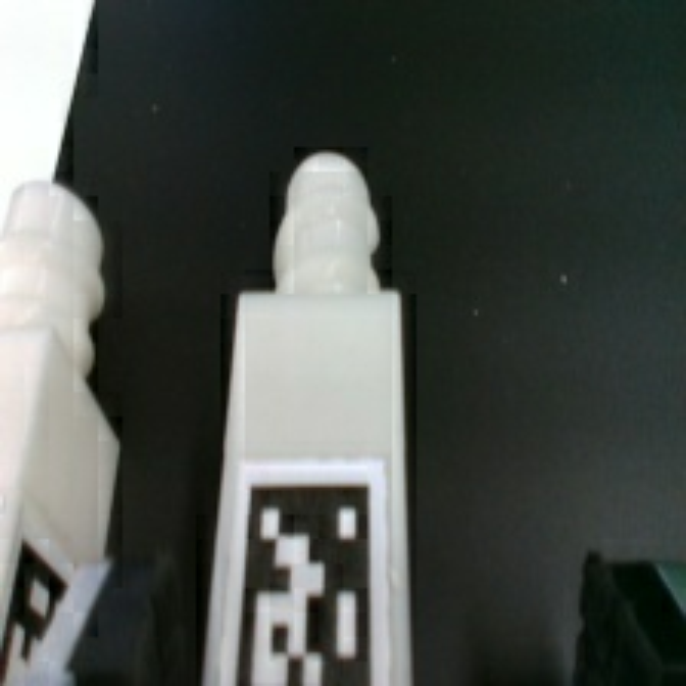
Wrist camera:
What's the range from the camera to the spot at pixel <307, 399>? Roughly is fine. around 8 centimetres
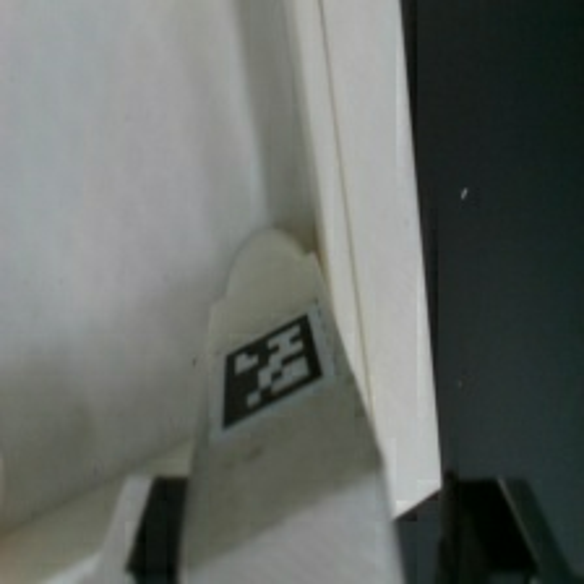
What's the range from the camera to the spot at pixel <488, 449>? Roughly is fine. around 18 centimetres
